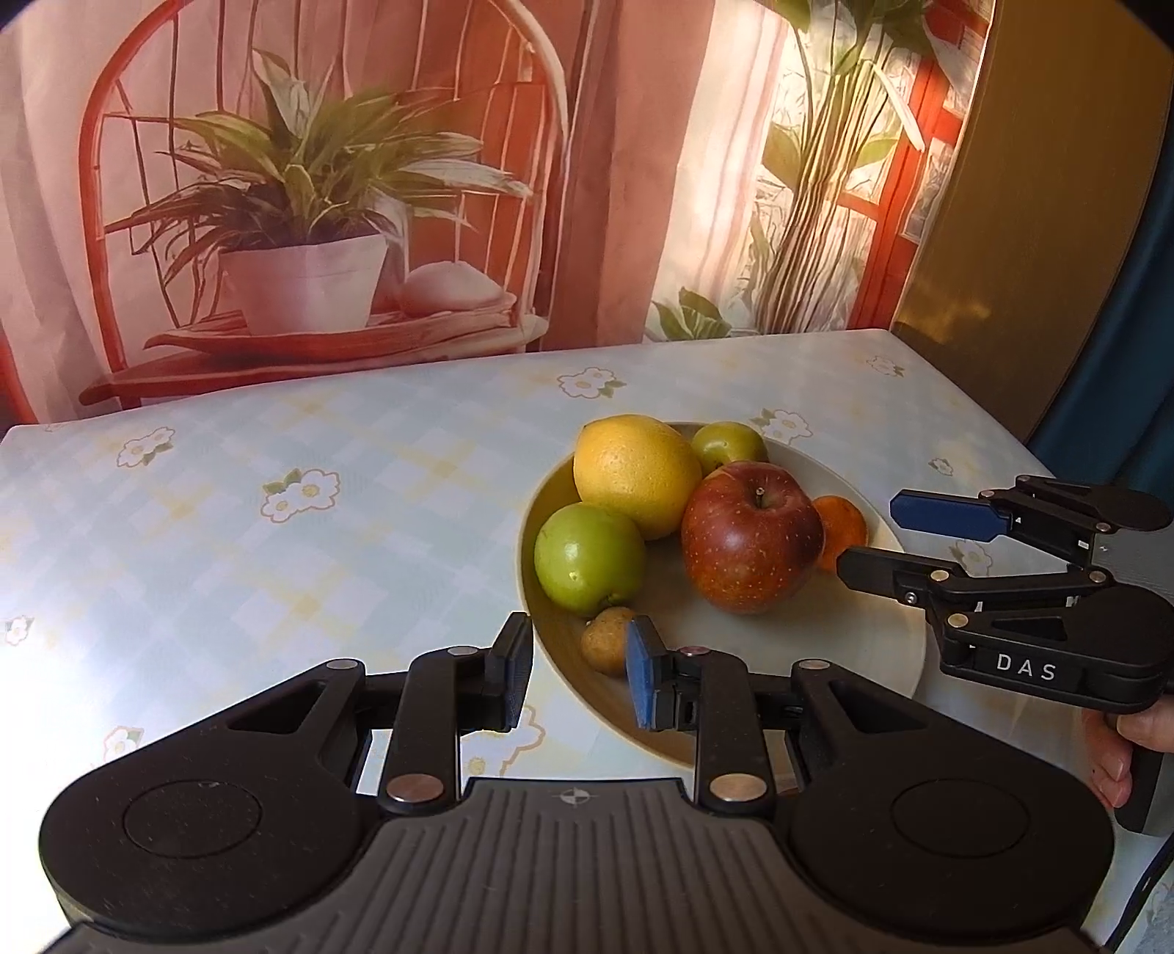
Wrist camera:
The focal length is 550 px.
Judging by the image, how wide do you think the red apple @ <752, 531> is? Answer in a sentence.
The red apple @ <752, 531> is approximately 5.8 cm in width.

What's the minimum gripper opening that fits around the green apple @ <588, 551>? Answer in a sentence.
The green apple @ <588, 551> is roughly 4.5 cm across.

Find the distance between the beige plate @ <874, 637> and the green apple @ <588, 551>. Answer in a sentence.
Between the beige plate @ <874, 637> and the green apple @ <588, 551>, the distance is 14.7 cm.

